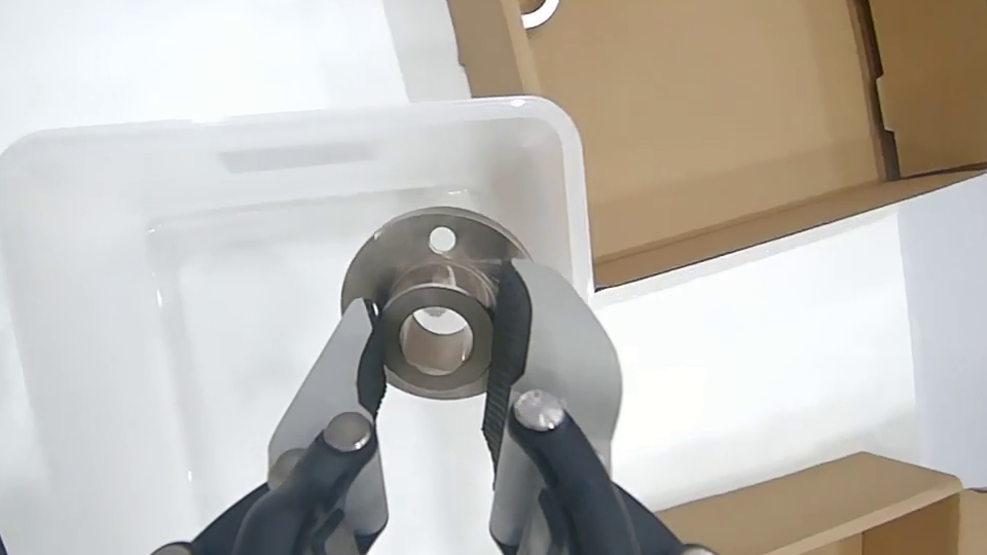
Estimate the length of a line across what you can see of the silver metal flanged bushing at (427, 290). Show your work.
Real span ~ 4.9 cm
Endpoints: (397, 387), (454, 208)
Span in the image = sqrt((454 - 397)**2 + (387 - 208)**2) = 188 px
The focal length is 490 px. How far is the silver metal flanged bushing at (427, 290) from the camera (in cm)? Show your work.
Depth = focal length * real span / span in the image = 490 * 4.9 / 188 = 12.8 cm
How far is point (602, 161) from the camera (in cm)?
29.4
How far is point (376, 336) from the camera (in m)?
0.12
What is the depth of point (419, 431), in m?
0.28
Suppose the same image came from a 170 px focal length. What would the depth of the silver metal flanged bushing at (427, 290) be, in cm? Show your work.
Depth = focal length * real span / span in the image = 170 * 4.9 / 188 = 4.4 cm
